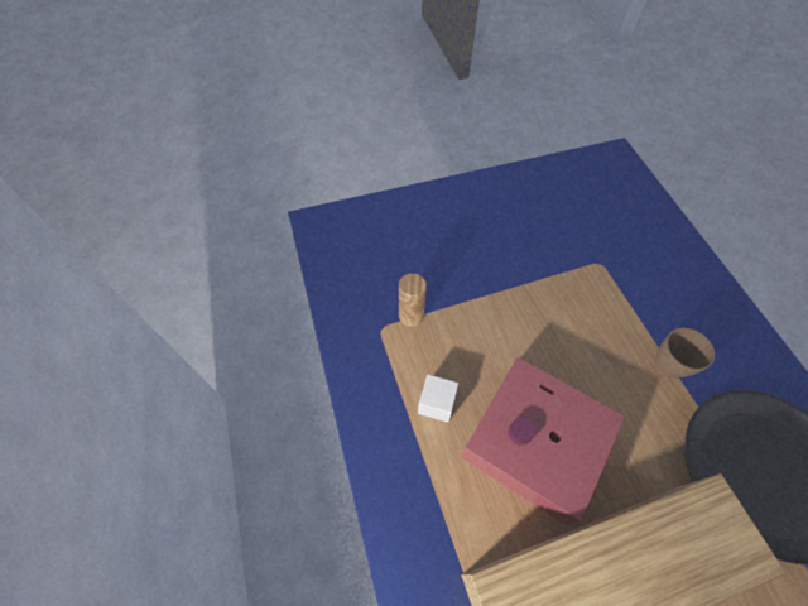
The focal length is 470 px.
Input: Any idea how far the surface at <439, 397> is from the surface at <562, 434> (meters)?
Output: ~0.133 m
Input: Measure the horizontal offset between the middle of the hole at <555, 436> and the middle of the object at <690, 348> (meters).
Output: ~0.196 m
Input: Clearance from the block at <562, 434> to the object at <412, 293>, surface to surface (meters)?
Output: ~0.125 m
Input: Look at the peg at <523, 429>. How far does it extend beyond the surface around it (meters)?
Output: ~0.012 m
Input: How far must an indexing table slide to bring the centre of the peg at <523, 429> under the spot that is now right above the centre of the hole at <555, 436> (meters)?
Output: ~0.036 m
